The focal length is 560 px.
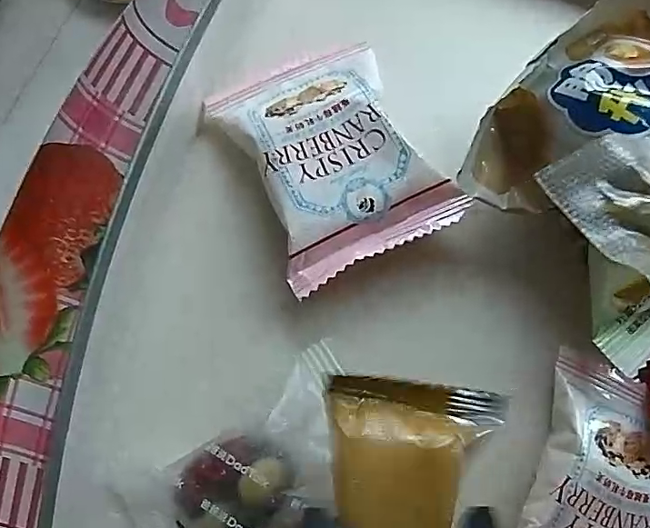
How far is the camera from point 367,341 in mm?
174

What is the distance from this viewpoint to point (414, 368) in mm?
171

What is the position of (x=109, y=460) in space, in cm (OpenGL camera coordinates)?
(-7.2, -6.0, -16.5)

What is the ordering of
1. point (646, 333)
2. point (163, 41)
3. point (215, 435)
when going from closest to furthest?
1. point (646, 333)
2. point (215, 435)
3. point (163, 41)

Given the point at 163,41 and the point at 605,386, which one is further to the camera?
the point at 163,41

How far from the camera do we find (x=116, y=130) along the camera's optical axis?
19.1 centimetres

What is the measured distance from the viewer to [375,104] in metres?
0.172

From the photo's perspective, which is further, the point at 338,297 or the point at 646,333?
the point at 338,297

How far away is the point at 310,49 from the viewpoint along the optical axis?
0.681ft

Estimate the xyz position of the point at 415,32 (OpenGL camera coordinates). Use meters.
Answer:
(0.033, 0.094, -0.210)

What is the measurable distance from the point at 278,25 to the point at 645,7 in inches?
5.37

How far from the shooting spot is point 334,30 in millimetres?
211

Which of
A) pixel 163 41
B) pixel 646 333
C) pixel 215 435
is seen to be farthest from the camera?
pixel 163 41

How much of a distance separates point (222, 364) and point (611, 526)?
0.430 ft

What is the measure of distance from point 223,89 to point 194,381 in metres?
0.105

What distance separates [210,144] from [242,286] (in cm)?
5.4

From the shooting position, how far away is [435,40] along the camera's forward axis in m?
0.209

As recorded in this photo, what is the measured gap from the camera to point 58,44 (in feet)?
3.105

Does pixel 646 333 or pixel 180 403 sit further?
pixel 180 403

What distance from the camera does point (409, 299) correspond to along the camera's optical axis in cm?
17.7

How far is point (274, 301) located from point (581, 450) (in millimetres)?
106

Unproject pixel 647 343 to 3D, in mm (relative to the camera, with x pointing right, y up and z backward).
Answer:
(94, -20, -143)

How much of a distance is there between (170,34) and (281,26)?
4.3 centimetres
